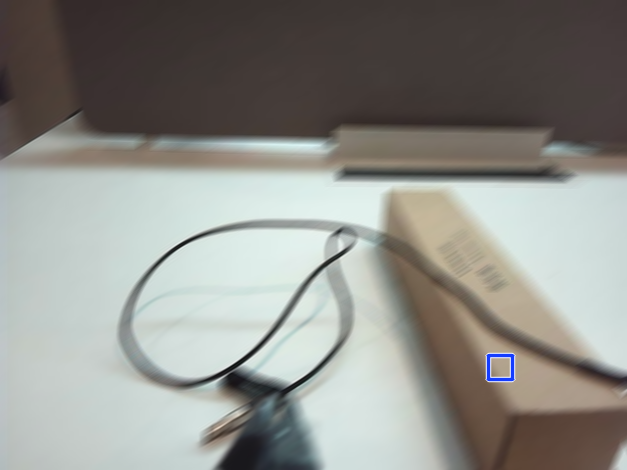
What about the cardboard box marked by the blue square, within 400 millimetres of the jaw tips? Yes.
